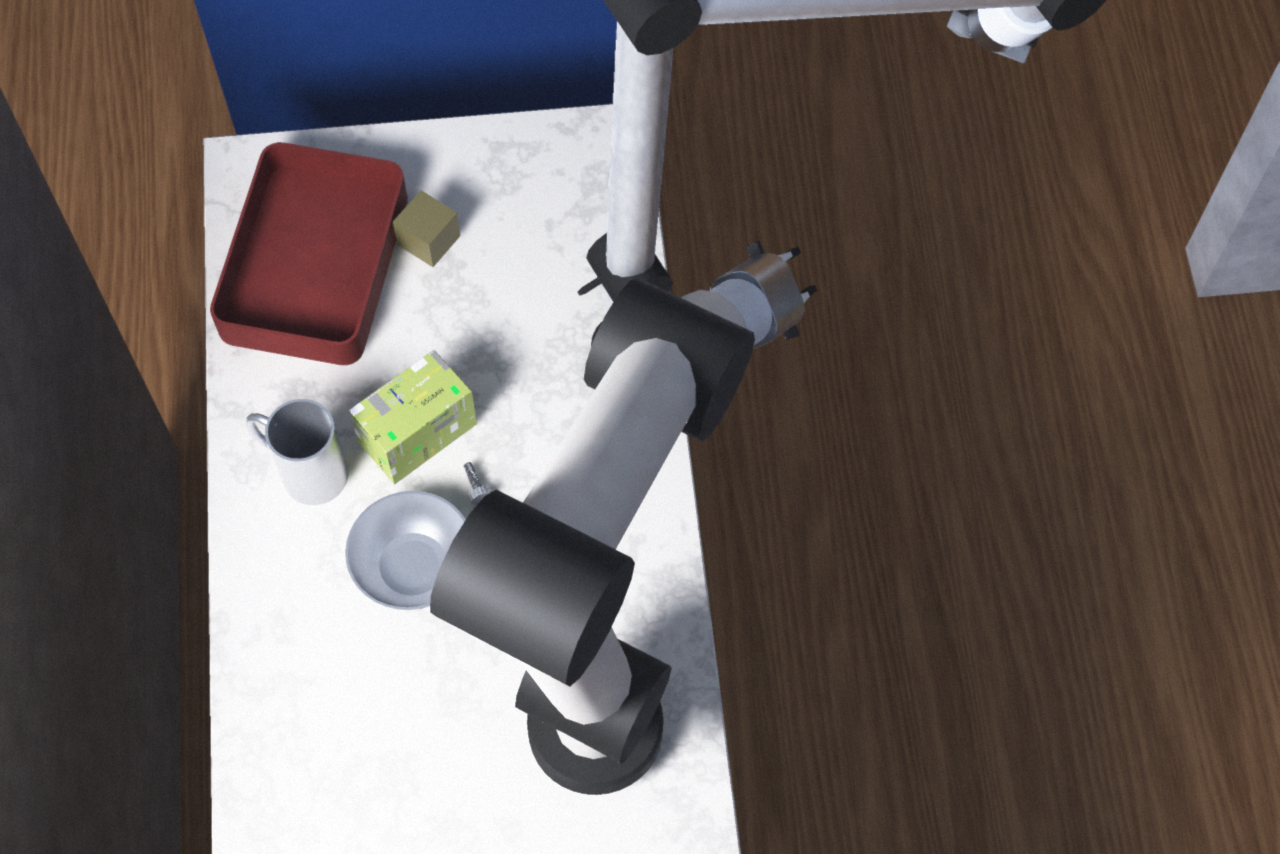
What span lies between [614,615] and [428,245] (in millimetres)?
814

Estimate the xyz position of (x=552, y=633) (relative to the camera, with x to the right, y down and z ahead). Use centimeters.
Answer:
(-6.1, 14.3, 137.3)

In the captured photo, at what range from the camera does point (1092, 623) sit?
2926 millimetres

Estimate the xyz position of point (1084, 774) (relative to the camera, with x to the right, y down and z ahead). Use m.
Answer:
(0.635, 0.496, 2.829)

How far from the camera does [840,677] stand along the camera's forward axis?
2.89 meters

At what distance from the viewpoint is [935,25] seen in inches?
133.34

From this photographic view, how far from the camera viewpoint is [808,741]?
112.08 inches

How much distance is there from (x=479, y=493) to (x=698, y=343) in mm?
493

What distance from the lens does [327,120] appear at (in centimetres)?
261.8

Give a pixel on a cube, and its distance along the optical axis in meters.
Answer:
(427, 228), 2.171 meters

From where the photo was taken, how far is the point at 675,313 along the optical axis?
166.1 cm

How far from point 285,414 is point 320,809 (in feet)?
1.31

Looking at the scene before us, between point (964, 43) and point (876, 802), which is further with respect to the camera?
point (964, 43)

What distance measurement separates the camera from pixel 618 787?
1.94 meters

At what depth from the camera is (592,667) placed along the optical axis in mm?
1579

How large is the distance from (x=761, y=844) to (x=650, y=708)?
3.261 feet

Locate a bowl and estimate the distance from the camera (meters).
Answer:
[401,547], 2.060 meters

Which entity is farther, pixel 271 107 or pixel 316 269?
pixel 271 107

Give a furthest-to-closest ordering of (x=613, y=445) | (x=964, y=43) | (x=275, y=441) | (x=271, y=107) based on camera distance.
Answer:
(x=964, y=43)
(x=271, y=107)
(x=275, y=441)
(x=613, y=445)
